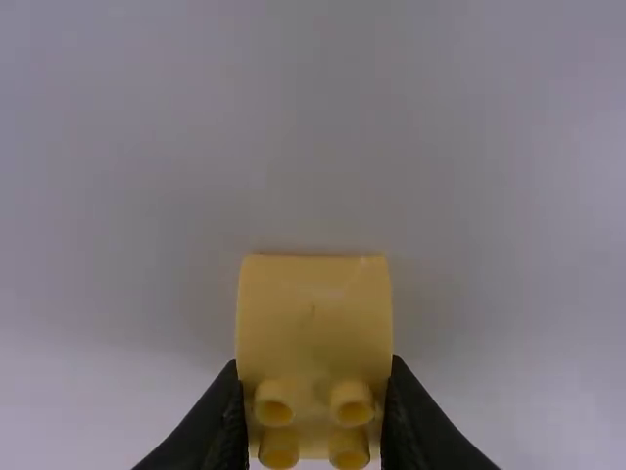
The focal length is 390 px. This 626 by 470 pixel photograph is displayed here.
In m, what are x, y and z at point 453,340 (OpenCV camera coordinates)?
(0.035, 0.027, 0.096)

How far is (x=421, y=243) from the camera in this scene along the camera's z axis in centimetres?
8.3

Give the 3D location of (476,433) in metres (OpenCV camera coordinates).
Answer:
(0.050, 0.060, 0.114)

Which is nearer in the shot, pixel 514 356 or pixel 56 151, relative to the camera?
pixel 56 151

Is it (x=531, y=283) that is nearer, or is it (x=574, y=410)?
(x=531, y=283)

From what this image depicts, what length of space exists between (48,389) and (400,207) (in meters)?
0.12

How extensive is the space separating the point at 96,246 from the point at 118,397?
0.06 metres

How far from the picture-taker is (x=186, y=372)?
0.357ft

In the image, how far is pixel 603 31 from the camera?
6.1cm

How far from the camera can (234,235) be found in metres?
0.09

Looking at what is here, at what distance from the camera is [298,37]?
2.54 inches

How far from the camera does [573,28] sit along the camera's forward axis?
0.06 metres

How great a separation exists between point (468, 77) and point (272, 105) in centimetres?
3.5

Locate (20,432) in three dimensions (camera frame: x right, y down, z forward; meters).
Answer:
(-0.100, 0.068, 0.130)

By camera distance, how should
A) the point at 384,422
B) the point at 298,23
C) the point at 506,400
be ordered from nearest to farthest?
the point at 298,23, the point at 384,422, the point at 506,400

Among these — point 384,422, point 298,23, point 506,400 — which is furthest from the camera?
point 506,400

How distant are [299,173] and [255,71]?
0.067 feet

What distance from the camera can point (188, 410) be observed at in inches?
4.62

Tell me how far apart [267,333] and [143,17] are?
6.1cm

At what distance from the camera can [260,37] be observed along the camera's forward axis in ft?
0.21

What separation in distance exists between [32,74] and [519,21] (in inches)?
3.36

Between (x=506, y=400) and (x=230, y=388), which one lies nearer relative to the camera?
(x=230, y=388)

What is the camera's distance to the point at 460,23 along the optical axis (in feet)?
0.20
